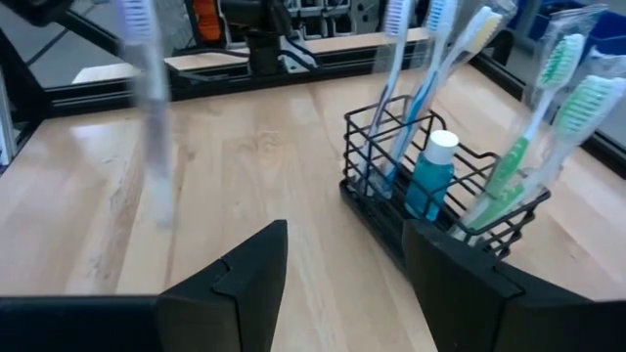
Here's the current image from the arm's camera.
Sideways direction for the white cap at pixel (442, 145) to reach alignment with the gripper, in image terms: left.
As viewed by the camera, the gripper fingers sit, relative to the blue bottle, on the left.
